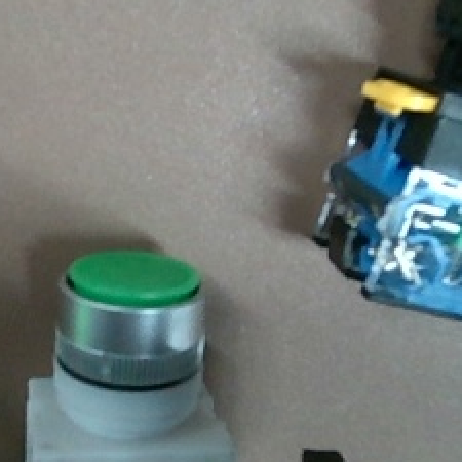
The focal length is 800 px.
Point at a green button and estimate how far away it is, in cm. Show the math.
Location: (132, 278)
Opposite edges: (68, 279), (200, 279)
Size in pixels = 200 - 68 = 132 px
Real size ≈ 2.3 cm
Distance from the camera = focal length * real size / size in pixels = 800 * 2.3 / 132 = 13.9 cm
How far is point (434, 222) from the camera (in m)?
0.136
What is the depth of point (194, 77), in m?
0.150
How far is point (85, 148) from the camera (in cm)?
15.1
